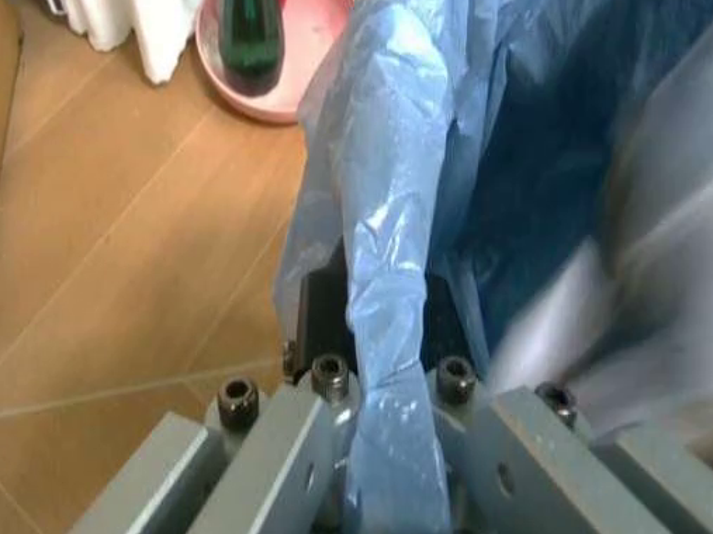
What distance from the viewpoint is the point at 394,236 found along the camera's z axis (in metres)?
0.100

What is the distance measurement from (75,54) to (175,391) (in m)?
0.367

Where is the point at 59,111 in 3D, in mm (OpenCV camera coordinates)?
(-357, -140, 525)

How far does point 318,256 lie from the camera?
132 mm

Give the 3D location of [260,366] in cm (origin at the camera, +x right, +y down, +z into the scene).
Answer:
(-9.7, 7.5, 45.7)

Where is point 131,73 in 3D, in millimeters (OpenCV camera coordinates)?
(-285, -184, 559)

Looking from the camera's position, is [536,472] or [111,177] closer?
[536,472]

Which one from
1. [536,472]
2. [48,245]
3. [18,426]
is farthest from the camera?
[48,245]

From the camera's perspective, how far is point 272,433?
76 millimetres

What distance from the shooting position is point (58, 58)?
55.0 centimetres

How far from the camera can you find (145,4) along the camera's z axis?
0.483m

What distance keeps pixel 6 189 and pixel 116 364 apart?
0.210 meters

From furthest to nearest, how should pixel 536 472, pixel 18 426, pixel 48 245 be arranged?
pixel 48 245 → pixel 18 426 → pixel 536 472

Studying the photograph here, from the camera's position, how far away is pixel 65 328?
0.440 m

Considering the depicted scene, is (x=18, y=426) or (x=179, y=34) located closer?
(x=18, y=426)

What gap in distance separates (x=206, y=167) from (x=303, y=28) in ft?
0.676

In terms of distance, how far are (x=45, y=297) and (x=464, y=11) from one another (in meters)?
0.472

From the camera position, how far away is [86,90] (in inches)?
21.24

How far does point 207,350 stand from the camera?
1.490ft

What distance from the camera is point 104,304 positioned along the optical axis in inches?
17.87

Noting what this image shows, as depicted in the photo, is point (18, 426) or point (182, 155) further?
point (182, 155)

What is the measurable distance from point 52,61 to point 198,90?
186 mm

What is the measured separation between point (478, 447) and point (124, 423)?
1.370 ft
